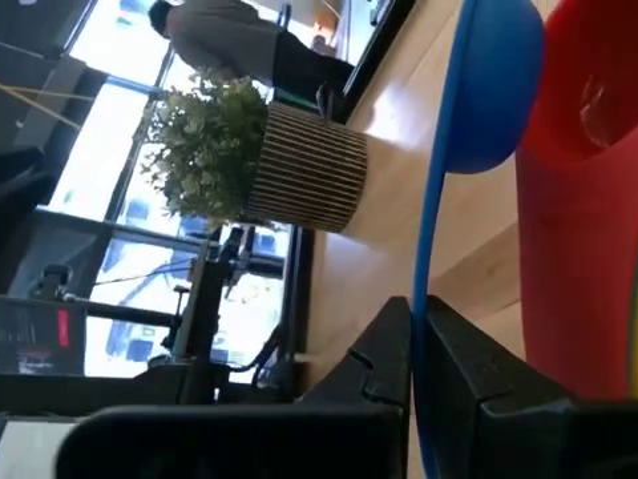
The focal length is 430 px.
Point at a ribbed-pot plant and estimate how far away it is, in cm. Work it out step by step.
Position in the image: (253, 164)
Edges: (144, 136), (365, 172)
Size in pixels = √((365 - 144)² + (172 - 136)²) = 224 px
Real size ≈ 23.2 cm
Depth = focal length · real size / size in pixels = 430 · 23.2 / 224 = 44.5 cm
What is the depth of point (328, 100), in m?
0.62
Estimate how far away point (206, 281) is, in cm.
97.4
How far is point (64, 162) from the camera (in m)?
3.39
